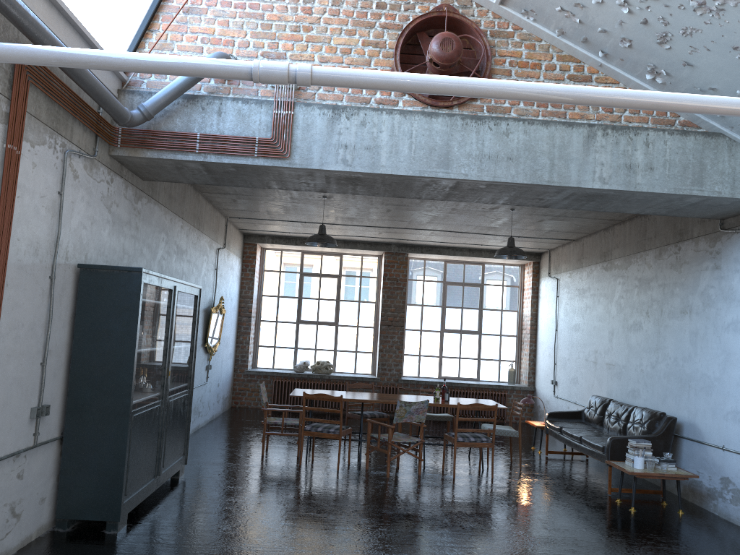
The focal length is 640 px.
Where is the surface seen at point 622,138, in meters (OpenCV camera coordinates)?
(2.56, -1.41, 6.49)

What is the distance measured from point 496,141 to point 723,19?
2144mm

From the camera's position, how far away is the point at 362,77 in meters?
3.15

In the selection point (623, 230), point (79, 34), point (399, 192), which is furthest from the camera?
point (623, 230)

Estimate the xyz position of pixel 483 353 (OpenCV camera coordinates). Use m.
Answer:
(2.74, 1.83, 15.40)

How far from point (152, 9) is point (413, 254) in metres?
9.31

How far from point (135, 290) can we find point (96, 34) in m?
2.33

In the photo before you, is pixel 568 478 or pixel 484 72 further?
pixel 568 478

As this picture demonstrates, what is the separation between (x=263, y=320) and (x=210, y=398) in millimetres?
3513

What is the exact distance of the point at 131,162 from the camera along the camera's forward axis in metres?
6.56

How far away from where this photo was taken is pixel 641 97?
3197mm

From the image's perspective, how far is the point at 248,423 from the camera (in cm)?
1201

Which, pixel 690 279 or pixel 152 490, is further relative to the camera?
pixel 690 279

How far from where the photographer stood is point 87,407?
5554mm

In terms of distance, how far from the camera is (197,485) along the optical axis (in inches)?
286

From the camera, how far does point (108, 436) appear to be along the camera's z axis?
18.2 ft

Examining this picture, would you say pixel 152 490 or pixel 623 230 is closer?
pixel 152 490

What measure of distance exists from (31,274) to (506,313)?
39.9ft

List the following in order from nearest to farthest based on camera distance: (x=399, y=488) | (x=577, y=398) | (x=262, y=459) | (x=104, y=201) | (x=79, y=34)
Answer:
(x=79, y=34) < (x=104, y=201) < (x=399, y=488) < (x=262, y=459) < (x=577, y=398)

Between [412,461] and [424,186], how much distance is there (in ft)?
14.7

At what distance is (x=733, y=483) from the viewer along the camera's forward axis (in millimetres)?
7097

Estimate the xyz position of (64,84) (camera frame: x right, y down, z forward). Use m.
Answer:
(-2.46, -1.55, 5.17)

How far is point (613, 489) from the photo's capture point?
26.3 feet
